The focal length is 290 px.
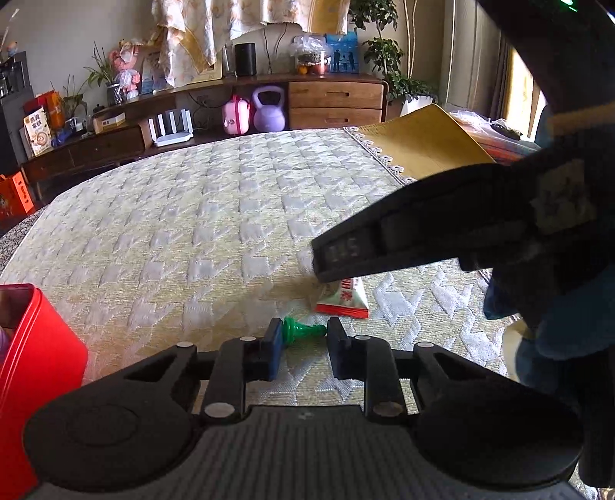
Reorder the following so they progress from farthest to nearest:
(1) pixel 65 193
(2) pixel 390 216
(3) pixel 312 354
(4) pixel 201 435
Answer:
(1) pixel 65 193 > (3) pixel 312 354 > (2) pixel 390 216 > (4) pixel 201 435

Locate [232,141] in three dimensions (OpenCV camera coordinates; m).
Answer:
(-0.117, -0.188, 0.435)

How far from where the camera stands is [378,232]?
79 mm

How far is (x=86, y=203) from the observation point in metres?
0.306

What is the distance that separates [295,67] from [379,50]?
0.508m

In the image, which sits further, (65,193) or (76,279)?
(65,193)

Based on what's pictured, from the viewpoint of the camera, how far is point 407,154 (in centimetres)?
38.7

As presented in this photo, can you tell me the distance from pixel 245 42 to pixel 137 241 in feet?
5.382

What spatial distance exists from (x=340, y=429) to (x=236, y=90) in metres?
1.692

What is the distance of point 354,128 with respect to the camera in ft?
1.548

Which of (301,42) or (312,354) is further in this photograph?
(301,42)

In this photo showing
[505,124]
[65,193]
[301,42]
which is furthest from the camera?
[301,42]

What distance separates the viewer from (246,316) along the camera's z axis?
0.587 feet

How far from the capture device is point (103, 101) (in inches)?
53.53

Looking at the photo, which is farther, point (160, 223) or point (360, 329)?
point (160, 223)

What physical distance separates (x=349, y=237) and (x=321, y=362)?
9.0 centimetres

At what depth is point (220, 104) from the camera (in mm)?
1552

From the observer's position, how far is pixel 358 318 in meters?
0.176

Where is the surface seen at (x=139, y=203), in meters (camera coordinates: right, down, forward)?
(-0.193, -0.063, 0.295)

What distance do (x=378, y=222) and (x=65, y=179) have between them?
92.81 inches

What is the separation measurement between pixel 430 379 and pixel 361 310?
105 mm

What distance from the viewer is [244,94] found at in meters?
1.379

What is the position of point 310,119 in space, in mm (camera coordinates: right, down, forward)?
(31, -709, 1375)
